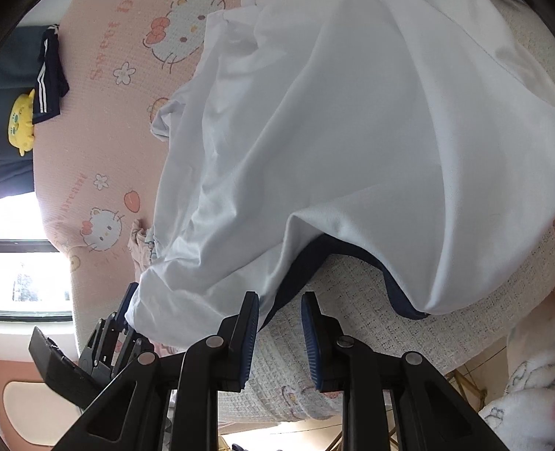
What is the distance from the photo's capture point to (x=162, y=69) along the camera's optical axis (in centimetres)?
31.7

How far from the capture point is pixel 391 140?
0.11 m

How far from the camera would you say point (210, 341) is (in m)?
0.08

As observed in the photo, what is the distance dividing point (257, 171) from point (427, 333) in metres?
0.14

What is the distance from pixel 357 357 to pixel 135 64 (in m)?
0.54

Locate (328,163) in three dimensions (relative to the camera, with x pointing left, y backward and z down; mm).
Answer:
(-32, -137, -39)

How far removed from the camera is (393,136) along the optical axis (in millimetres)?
109

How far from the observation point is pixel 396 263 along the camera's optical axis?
0.315 feet

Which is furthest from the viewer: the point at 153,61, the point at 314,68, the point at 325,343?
the point at 153,61

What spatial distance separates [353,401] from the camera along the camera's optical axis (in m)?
0.05

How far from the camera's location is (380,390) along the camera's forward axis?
0.05 meters

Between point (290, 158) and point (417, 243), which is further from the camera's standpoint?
point (290, 158)

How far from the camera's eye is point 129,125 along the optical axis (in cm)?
36.1

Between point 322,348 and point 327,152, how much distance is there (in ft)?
0.37

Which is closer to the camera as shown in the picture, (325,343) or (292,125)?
(325,343)

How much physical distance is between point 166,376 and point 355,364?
0.228ft

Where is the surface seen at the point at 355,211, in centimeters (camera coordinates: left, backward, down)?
(-3.8, -10.4, -0.7)

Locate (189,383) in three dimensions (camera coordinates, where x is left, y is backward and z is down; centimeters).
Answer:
(2.8, -5.5, 5.0)

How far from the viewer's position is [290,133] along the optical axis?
139 millimetres

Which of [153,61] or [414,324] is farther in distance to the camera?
[153,61]

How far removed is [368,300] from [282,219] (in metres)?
0.07

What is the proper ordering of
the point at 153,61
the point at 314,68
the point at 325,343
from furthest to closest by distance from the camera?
the point at 153,61 > the point at 314,68 > the point at 325,343

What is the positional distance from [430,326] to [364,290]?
0.05 metres
